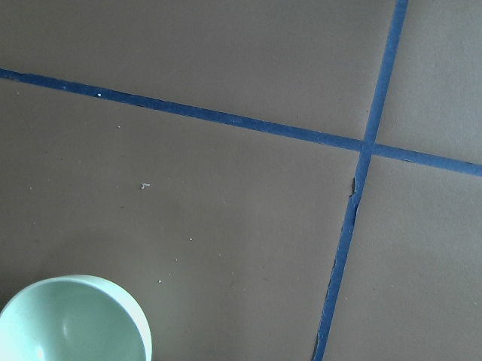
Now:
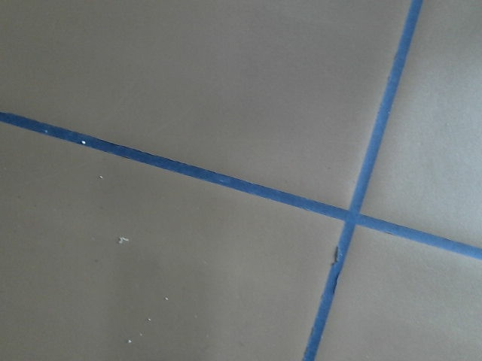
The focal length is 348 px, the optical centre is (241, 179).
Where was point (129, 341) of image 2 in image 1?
[160, 280]
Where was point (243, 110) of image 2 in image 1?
[250, 49]
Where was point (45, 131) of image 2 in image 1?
[63, 87]
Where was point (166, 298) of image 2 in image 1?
[189, 239]
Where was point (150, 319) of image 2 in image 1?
[175, 259]
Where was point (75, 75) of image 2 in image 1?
[86, 31]
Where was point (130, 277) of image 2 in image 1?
[154, 221]
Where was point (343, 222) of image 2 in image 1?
[359, 153]
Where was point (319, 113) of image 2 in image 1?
[327, 44]
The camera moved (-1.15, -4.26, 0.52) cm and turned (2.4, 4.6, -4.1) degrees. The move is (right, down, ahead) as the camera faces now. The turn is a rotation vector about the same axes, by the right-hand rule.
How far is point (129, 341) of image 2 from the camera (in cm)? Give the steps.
In image 1: (160, 280)
Lens distortion: small
Corrected for the turn = (160, 280) rotated by (-2.4, -4.6, 4.1) degrees = (121, 291)
Disparity in y = 291 − 341 = -50 px
Pixels from centre = 291 − 179 = 112 px
Depth = (focal length × move down − pixels from centre × move ahead) / disparity = (348 × (-4.26) − 112 × 0.52) / (-50) = (-1482.48 − 58.24) / (-50) = -1540.72 / (-50) = 30.8 cm
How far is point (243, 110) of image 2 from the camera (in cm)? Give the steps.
In image 1: (250, 49)
Lens distortion: small
Corrected for the turn = (250, 49) rotated by (-2.4, -4.6, 4.1) degrees = (231, 65)
Disparity in y = 65 − 110 = -45 px
Pixels from centre = 65 − 179 = -114 px
Depth = (focal length × move down − pixels from centre × move ahead) / disparity = (348 × (-4.26) − (-114) × 0.52) / (-45) = (-1482.48 − (-59.28)) / (-45) = -1423.2 / (-45) = 31.6 cm
